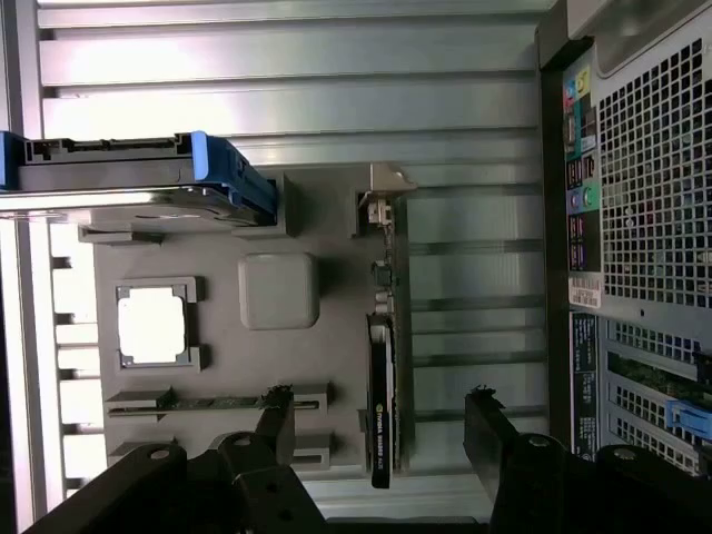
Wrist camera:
- Is the point at (382,384) farther from the camera than pixel (398,515), or is it the other way around?
- pixel (398,515)
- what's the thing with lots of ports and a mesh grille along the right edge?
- the back of a computer
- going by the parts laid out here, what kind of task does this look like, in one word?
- assembly
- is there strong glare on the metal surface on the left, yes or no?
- yes
